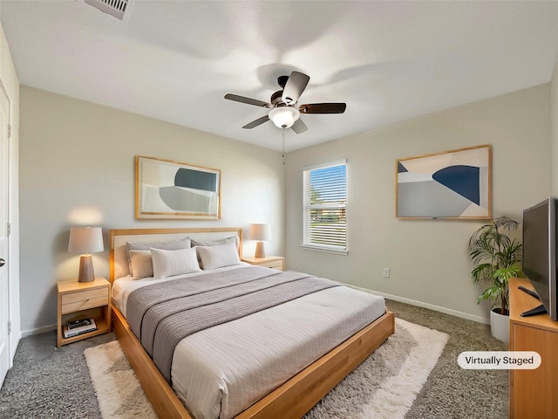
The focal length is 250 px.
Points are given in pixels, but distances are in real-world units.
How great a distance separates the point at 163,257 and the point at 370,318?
2247 millimetres

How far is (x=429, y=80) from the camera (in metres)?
2.39

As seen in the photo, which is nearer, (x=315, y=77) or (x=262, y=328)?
(x=262, y=328)

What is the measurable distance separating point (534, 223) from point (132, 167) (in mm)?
4002

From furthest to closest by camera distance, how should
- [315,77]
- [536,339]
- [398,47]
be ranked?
1. [315,77]
2. [398,47]
3. [536,339]

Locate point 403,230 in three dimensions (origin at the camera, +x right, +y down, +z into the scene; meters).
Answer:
(1.69, 0.28, 3.42)

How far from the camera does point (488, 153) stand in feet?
8.95

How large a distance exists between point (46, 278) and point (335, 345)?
2.93 meters

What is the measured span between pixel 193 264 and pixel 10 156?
1888mm

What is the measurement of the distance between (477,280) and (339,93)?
246 cm

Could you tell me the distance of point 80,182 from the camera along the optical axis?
2.81 meters

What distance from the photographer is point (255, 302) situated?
2.08m

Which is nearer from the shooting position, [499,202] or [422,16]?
[422,16]

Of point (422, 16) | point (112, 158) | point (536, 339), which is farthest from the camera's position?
point (112, 158)

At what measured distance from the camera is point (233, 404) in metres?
1.18

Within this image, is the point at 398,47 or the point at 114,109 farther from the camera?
the point at 114,109

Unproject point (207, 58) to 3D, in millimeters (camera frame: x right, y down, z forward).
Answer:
(-595, -1244, 2076)

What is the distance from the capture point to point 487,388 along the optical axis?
1.79 m

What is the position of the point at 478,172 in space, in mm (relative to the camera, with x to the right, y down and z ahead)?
(2225, -414, 2803)

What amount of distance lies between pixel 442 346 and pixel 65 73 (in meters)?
4.26

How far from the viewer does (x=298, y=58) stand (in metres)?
2.04

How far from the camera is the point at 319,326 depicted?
1735 mm

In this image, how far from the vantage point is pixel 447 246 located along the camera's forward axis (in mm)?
3023
